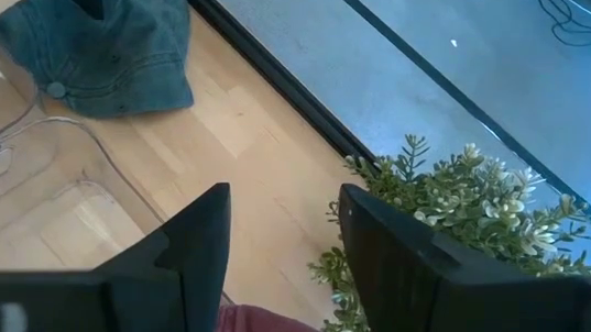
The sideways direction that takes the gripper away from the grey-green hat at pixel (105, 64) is right.
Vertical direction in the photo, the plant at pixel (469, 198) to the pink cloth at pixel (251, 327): down.
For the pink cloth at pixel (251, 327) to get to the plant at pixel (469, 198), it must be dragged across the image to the right.
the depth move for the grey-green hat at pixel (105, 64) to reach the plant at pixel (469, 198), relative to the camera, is closer
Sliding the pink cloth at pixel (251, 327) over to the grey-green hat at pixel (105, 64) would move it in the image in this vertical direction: up.
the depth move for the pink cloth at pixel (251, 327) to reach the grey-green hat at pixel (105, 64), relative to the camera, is farther
